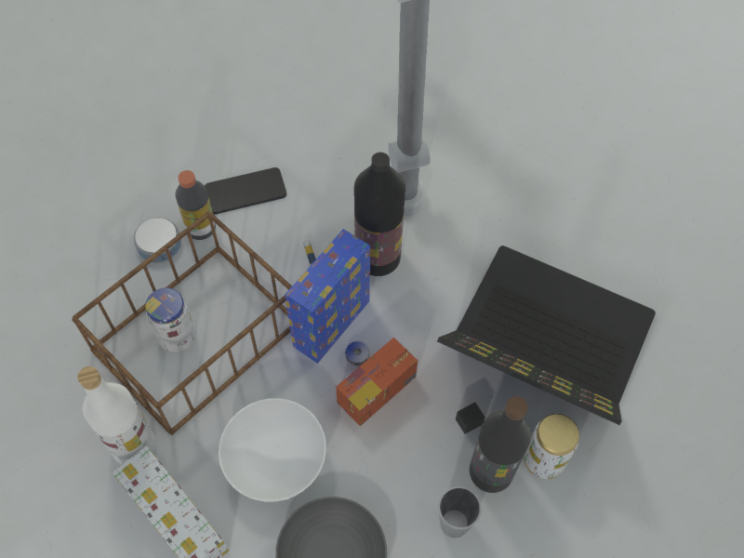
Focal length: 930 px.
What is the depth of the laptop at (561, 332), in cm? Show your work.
True span: about 31.2 cm
Edges: (476, 293), (634, 366)
Span in the image = sqrt((634 - 476)^2 + (366 - 293)^2) = 174 px
Distance = focal length * true span / span in the image = 930 * 31.2 / 174 = 166.8 cm
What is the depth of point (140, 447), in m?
1.528
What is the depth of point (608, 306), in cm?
171.7
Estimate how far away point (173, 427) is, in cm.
159.8
